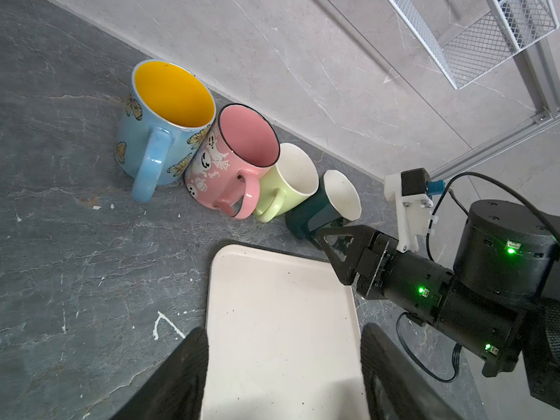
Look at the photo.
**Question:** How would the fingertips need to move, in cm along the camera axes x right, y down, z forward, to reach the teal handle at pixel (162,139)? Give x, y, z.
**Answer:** -11.7, -10.5, 14.2

